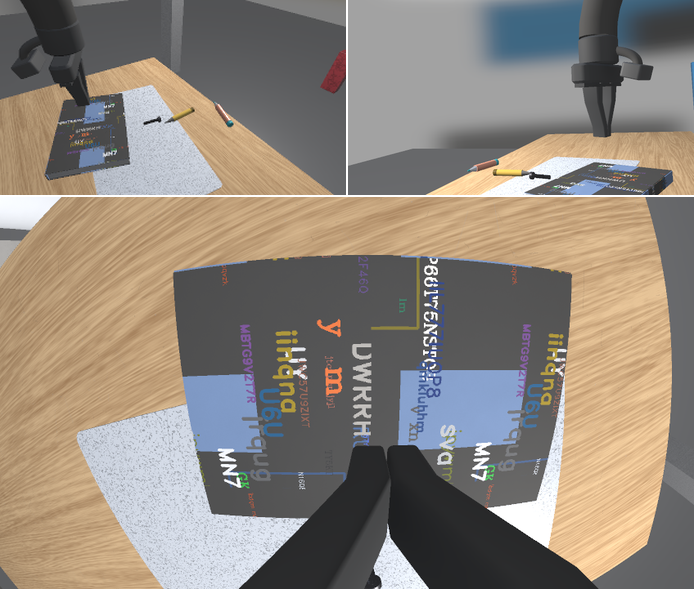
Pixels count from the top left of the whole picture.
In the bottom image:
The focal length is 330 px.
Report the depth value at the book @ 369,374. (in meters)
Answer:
Around 0.167 m.
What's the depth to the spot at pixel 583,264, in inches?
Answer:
Around 6.6 in.
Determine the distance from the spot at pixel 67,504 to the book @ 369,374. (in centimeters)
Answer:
Around 31.5 cm.
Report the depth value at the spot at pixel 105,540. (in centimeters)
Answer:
Around 23.5 cm.
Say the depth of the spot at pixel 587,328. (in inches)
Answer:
Around 7.1 in.
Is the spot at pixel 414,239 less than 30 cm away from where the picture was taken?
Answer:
Yes.
